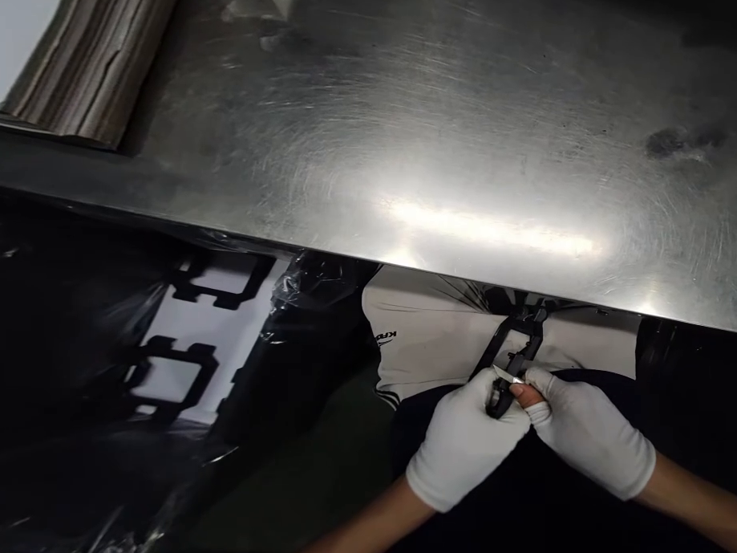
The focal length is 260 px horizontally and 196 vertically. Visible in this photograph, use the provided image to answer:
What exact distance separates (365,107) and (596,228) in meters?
0.241

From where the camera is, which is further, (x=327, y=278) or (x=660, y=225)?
(x=327, y=278)

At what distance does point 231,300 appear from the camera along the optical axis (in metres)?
0.740

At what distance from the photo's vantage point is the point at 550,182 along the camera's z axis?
0.195m

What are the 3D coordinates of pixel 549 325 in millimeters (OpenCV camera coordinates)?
(232, 97, 317)

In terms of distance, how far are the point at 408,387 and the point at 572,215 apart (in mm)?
362

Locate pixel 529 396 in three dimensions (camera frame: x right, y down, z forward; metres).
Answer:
(0.133, 0.152, 0.213)

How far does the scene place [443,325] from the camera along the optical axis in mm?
373

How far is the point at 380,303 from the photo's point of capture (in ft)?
1.368

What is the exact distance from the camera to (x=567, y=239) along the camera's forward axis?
0.187m

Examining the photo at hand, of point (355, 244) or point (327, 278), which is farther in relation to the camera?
point (327, 278)

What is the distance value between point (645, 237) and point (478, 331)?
26.9 centimetres

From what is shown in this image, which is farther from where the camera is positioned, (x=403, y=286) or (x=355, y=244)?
(x=403, y=286)

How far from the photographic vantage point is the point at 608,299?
0.172 metres

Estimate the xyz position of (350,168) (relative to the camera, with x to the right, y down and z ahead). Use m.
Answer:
(-0.013, -0.119, 0.262)

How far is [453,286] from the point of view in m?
0.395

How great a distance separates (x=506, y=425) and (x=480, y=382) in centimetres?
5.4

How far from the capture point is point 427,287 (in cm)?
39.7

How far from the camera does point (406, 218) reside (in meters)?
0.241

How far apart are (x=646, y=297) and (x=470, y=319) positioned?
239 millimetres

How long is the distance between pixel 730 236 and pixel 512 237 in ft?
0.730
